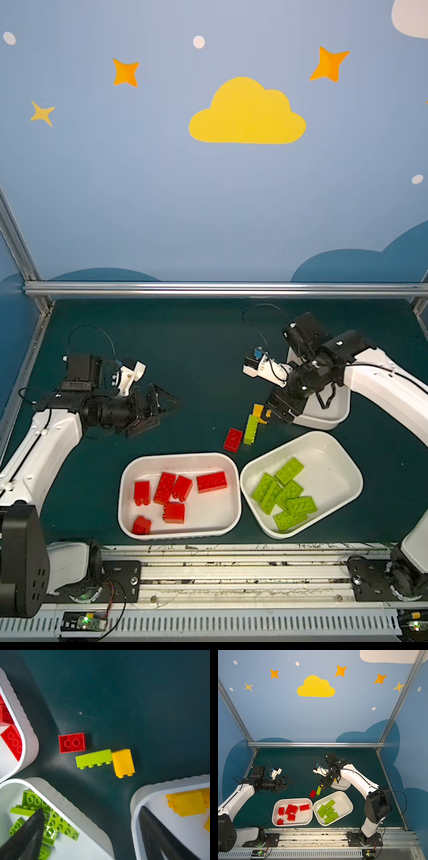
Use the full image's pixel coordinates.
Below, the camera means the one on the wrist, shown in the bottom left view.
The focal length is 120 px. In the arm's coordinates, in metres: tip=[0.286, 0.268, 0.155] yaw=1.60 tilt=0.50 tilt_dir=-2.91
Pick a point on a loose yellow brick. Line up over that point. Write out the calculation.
Loose yellow brick: pixel (123, 762)
Where the gripper would land: (95, 774)
Offset right in the image ≈ 0.048 m
Offset up in the image ≈ 0.027 m
Image right, in the arm's axes = (cos(yaw), sin(yaw)) = (cos(1.60), sin(1.60)) = (-0.029, 1.000)
Image up, in the arm's axes = (-sin(yaw), cos(yaw)) = (-1.000, -0.029)
Move = offset right * image right + offset up * image up = 0.048 * (-0.029, 1.000) + 0.027 * (-1.000, -0.029) = (-0.028, 0.047) m
Goal = tip + move = (0.286, 0.268) + (-0.028, 0.047) = (0.258, 0.315) m
Length of the move = sqrt((-0.028)^2 + 0.047^2) = 0.055 m
Lined up already (within 0.02 m)? 0.055 >= 0.02, so no
